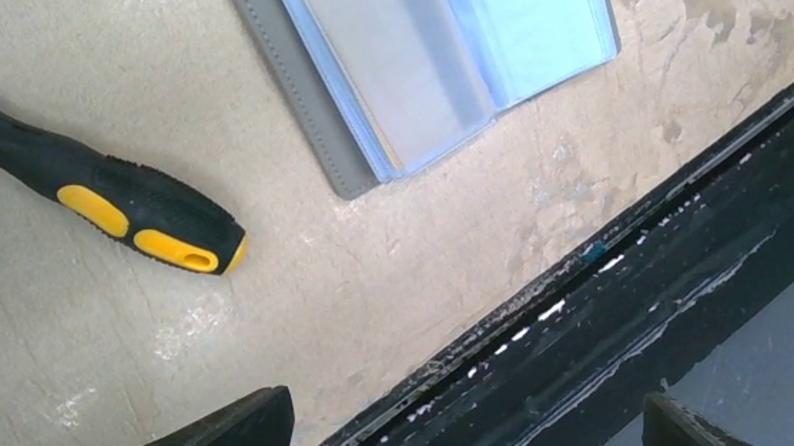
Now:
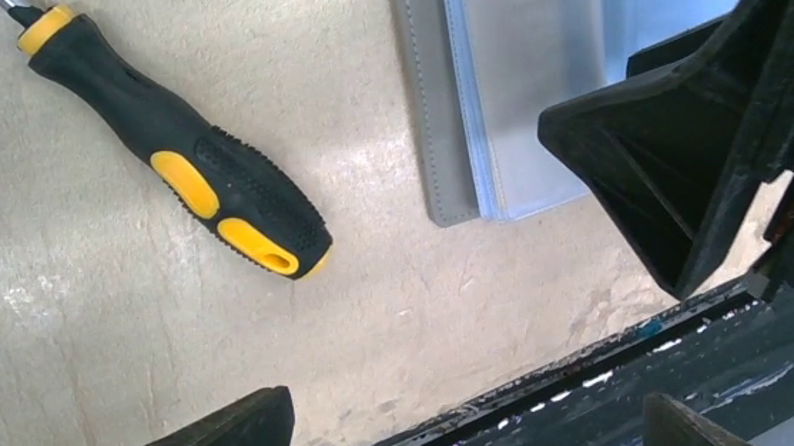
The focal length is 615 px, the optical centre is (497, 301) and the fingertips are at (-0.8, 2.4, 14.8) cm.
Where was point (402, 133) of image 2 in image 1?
[286, 123]
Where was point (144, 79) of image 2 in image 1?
[34, 129]
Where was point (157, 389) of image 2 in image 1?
[137, 406]
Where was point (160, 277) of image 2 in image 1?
[108, 304]
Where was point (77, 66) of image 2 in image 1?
out of view
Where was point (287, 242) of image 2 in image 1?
[200, 241]
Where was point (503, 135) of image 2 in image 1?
[377, 103]
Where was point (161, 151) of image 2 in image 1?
[64, 187]
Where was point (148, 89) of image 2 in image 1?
[39, 136]
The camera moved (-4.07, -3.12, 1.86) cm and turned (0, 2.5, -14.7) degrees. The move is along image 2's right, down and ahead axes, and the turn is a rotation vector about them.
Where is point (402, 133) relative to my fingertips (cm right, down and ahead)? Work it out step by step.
Same point in image 1: (286, 123)
Lens distortion: small
Corrected for the turn = (286, 123) rotated by (0, -2.5, 14.7) degrees = (309, 69)
Parallax in x = 309 − 402 = -93 px
Pixels from centre = 309 − 497 = -188 px
Depth = (focal length × move right − pixels from centre × move ahead) / parallax = (615 × (-4.07) − (-188) × 1.86) / (-93) = (-2503.05 − (-349.68)) / (-93) = -2153.37 / (-93) = 23.2 cm
Right of the camera = (x − centre x) × depth / focal length = (402 − 497) × 23.2 / 615 = -3.6 cm
Down from the camera = (y − centre y) × depth / focal length = (133 − 301) × 23.2 / 615 = -6.3 cm
From the fingertips = (right, down, depth) − fingertips = (-3.6, -6.3, 23.2) − (-0.8, 2.4, 14.8) = (-2.8, -8.7, 8.4) cm
Between the fingers? no
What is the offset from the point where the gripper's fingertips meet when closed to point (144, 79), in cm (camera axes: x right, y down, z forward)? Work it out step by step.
Same point in image 1: (34, 129)
Lens distortion: small
Corrected for the turn = (34, 129) rotated by (0, -2.5, 14.7) degrees = (53, 4)
Parallax in x = 53 − 144 = -91 px
Pixels from centre = 53 − 497 = -444 px
Depth = (focal length × move right − pixels from centre × move ahead) / parallax = (615 × (-4.07) − (-444) × 1.86) / (-91) = (-2503.05 − (-825.84)) / (-91) = -1677.21 / (-91) = 18.4 cm
Right of the camera ≈ -10.7 cm
Down from the camera ≈ -6.8 cm
From the fingertips = (right, down, depth) − fingertips = (-10.7, -6.8, 18.4) − (-0.8, 2.4, 14.8) = (-9.9, -9.2, 3.6) cm
Between the fingers? no
